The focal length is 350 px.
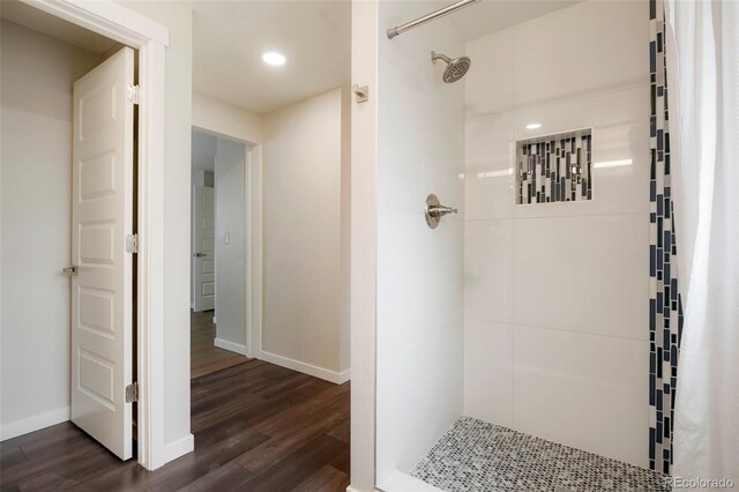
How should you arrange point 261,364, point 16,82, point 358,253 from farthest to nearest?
point 261,364
point 16,82
point 358,253

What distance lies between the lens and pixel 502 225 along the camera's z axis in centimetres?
201

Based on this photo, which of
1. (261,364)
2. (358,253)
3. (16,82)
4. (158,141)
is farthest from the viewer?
(261,364)

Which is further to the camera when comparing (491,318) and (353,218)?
(491,318)

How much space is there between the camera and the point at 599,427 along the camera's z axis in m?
1.74

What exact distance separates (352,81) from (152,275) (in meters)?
1.29

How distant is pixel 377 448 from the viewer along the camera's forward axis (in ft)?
4.56

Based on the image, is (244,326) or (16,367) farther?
(244,326)

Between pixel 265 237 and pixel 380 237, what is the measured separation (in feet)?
7.23

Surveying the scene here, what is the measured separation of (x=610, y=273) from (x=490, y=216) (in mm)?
654

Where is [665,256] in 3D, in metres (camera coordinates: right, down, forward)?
(1.33, 0.05, 1.57)

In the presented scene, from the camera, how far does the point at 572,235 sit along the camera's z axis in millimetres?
1811

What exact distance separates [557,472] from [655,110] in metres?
1.71

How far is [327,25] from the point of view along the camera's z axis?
2.05 meters

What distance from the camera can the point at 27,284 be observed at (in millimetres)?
2035

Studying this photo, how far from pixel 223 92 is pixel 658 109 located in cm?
292

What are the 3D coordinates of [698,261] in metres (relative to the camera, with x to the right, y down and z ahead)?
(0.78, 0.04, 0.83)

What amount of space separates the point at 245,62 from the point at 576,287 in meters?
2.52

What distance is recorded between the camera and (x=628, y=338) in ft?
5.47

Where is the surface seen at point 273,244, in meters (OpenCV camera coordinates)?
(-0.90, -0.02, 3.27)

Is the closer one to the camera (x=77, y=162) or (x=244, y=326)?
(x=77, y=162)

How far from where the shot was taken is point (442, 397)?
1.91 metres

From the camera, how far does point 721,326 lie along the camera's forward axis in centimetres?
83
